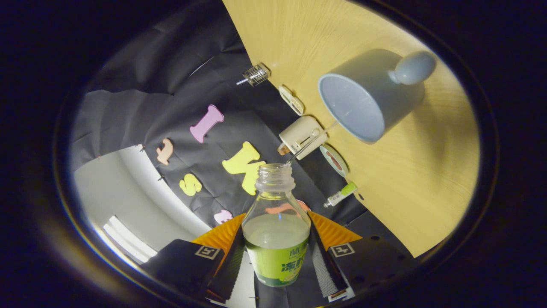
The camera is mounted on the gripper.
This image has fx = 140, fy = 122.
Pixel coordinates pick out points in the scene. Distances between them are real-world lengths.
Judging from the image, how far is the spot at x=329, y=207 from the spot at x=235, y=204?
28.9 inches
What's the z-distance of the spot at x=390, y=187 from the camera?
12.5 inches
So how far away from us is the spot at x=235, y=204 in this picture?
39.7 inches
Give me the range from the camera to the spot at x=237, y=136.
32.3 inches
distance camera the spot at x=329, y=207
36.4 inches
please estimate depth for the spot at x=357, y=209
35.4 inches
